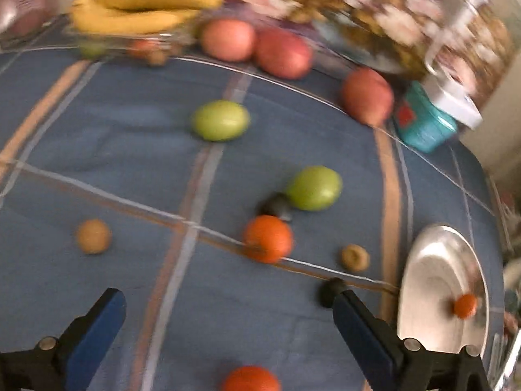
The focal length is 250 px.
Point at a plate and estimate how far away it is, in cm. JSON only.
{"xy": [438, 274], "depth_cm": 23.1}
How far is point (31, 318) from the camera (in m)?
0.149
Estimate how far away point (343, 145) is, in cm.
26.7
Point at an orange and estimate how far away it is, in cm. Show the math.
Location: (267, 236)
Edge pixels: (243, 239), (292, 239)
Size in the image = 292 - 243 = 49 px
Real size ≈ 3.8 cm
Depth = focal length · real size / size in the image = 250 · 3.8 / 49 = 19.4 cm
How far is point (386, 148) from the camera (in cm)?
28.5
